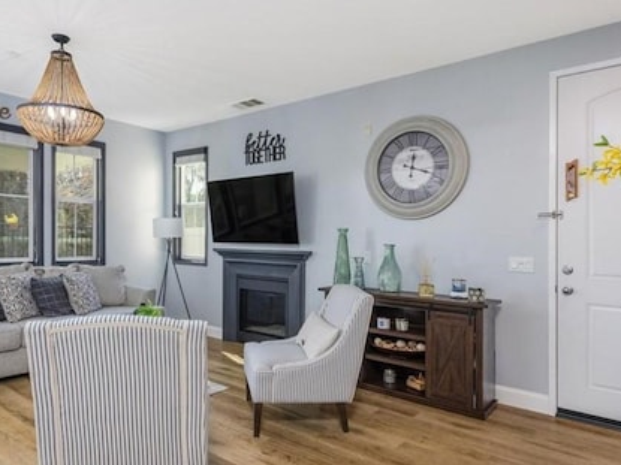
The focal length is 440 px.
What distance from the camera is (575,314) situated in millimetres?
3357

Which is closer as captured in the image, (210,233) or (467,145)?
(467,145)

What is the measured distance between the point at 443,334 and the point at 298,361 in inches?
45.7

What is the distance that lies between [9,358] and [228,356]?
200cm

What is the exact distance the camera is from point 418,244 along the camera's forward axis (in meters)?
3.91

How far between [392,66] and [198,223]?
9.81 feet

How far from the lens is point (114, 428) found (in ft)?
5.64

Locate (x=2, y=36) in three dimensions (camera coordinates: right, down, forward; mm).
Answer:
(-2209, -1409, 2865)

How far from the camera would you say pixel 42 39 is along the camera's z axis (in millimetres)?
2965

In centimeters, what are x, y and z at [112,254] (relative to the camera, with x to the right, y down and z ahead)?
(-245, 28, 513)

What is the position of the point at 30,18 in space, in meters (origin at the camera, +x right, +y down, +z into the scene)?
(-1.84, -1.41, 2.65)

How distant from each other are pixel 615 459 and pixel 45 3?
14.2 feet

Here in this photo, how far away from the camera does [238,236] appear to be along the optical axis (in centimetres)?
489

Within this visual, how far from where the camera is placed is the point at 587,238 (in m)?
3.31

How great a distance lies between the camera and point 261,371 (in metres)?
2.66

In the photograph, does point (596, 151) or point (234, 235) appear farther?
point (234, 235)

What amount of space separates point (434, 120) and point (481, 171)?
0.57 meters

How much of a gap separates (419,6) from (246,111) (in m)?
2.50

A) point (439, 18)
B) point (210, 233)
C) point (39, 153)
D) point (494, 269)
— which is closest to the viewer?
point (439, 18)

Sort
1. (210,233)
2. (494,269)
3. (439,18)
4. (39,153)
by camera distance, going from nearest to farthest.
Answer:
1. (439,18)
2. (494,269)
3. (39,153)
4. (210,233)

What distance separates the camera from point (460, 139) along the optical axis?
3.72m

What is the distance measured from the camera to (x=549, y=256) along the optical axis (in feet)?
11.2

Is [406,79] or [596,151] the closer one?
[596,151]
